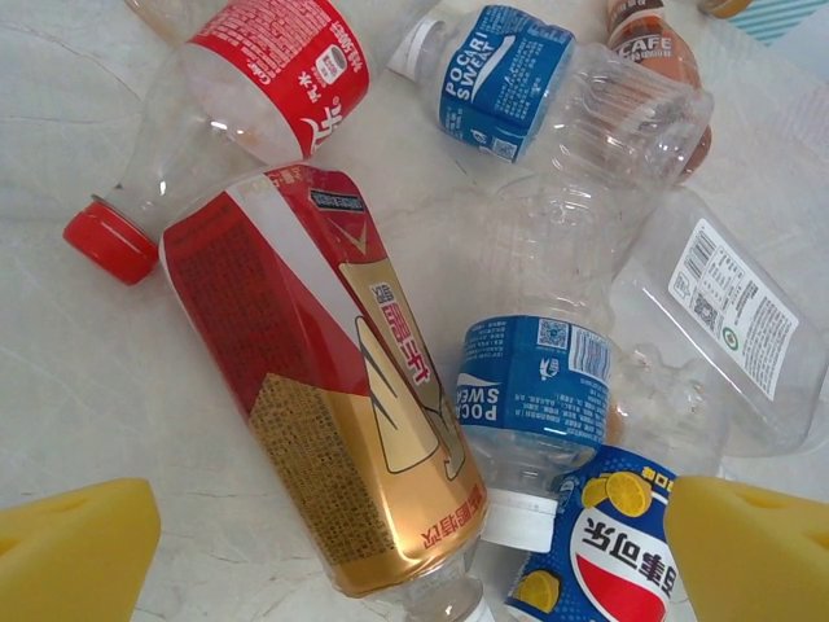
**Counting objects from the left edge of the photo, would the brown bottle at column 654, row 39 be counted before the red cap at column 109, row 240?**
No

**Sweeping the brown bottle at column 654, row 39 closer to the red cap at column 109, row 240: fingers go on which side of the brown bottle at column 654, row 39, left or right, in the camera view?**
Right

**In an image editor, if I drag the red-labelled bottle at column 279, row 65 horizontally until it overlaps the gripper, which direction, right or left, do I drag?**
Right

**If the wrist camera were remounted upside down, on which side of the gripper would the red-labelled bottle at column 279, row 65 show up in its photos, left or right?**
Right

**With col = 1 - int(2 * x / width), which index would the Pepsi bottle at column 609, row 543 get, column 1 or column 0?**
Column 0

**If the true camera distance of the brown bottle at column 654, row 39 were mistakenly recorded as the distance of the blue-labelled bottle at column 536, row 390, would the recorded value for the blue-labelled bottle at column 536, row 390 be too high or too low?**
Too high

